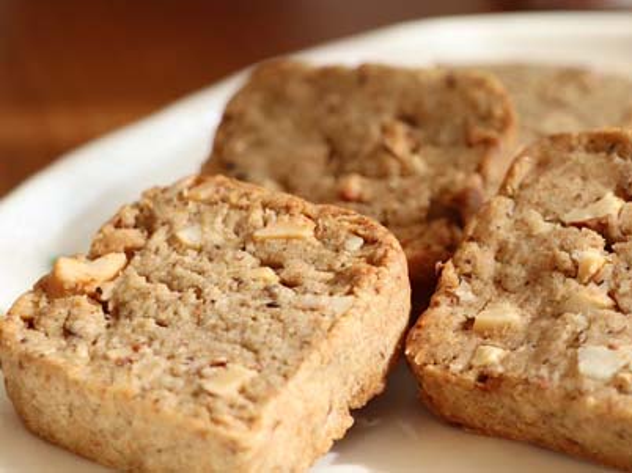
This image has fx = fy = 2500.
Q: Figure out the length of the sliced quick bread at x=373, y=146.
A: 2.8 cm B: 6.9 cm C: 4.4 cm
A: C
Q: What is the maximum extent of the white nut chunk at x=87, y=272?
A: 1.0 cm.
